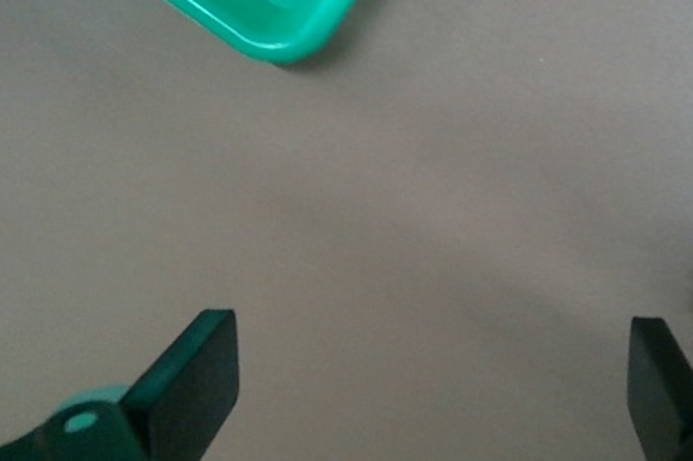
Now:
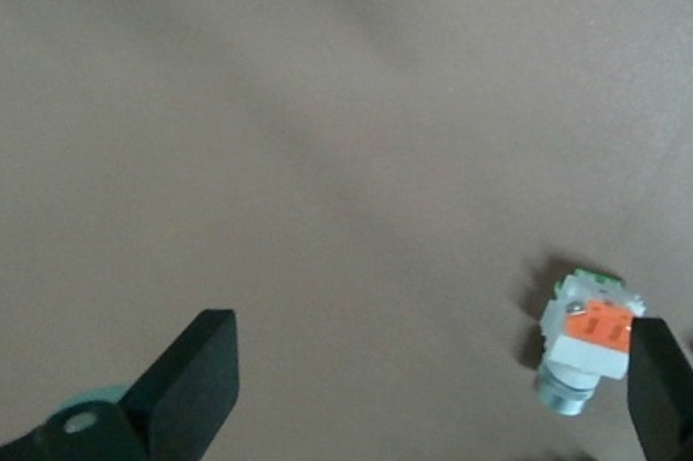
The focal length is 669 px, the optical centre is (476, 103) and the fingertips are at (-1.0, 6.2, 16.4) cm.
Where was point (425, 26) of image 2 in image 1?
[540, 98]
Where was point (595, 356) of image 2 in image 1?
out of view
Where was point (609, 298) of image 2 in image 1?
out of view
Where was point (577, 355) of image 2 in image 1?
out of view
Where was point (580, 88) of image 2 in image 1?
[692, 106]
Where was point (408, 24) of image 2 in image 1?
[525, 101]
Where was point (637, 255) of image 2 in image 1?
out of view
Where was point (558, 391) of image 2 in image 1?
out of view
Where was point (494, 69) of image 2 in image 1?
[611, 114]
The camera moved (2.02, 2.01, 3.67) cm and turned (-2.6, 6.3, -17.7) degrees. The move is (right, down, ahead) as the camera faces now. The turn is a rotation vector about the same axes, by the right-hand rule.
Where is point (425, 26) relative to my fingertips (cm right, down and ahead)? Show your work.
Match in image 1: (540, 98)
Lens distortion: small
Corrected for the turn = (540, 98) rotated by (2.6, -6.3, 17.7) degrees = (471, 77)
Parallax in y = 77 - 26 = 51 px
Pixels from centre = 77 - 103 = -26 px
Depth = (focal length × move down - pixels from centre × move ahead) / parallax = (669 × 2.01 - (-26) × 3.67) / 51 = (1344.69 - (-95.42)) / 51 = 1440.11 / 51 = 28.2 cm
Right of the camera = (x - centre x) × depth / focal length = (425 - 476) × 28.2 / 669 = -2.1 cm
Down from the camera = (y - centre y) × depth / focal length = (26 - 103) × 28.2 / 669 = -3.2 cm
Offset = (right, down, depth) - fingertips = (-2.1, -3.2, 28.2) - (-1.0, 6.2, 16.4) = (-1.1, -9.4, 11.8) cm
If I closed now, would that point be between the fingertips? no
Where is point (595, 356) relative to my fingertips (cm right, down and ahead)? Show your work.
Match in image 1: out of view, so can't triangulate
Depth ≈ 29.9 cm
Right of the camera = (x - centre x) × depth / focal length = (595 - 476) × 29.9 / 669 = 5.3 cm
Down from the camera = (y - centre y) × depth / focal length = (356 - 103) × 29.9 / 669 = 11.3 cm
Offset = (right, down, depth) - fingertips = (5.3, 11.3, 29.9) - (-1.0, 6.2, 16.4) = (6.3, 5.1, 13.5) cm
If I closed now, would that point be between the fingertips? no
